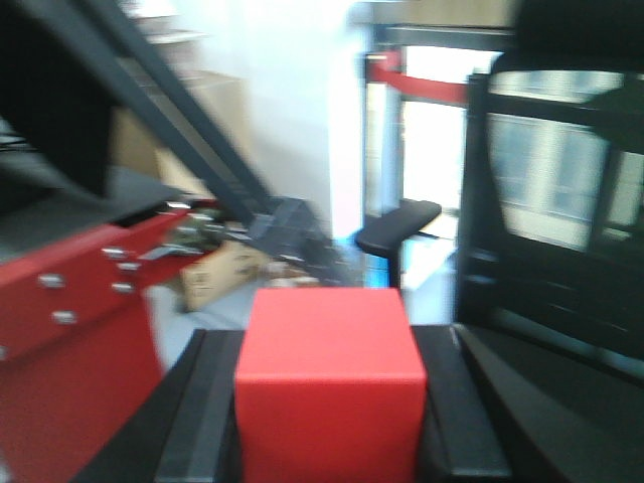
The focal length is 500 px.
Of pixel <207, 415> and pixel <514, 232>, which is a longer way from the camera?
pixel <514, 232>
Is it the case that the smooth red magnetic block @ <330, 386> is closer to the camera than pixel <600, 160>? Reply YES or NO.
YES
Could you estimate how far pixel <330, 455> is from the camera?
approximately 8.7 cm
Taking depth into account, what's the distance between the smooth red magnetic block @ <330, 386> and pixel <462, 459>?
approximately 2.3 cm
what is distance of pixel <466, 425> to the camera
approximately 8.3 cm
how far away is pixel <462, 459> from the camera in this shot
approximately 7.8 cm
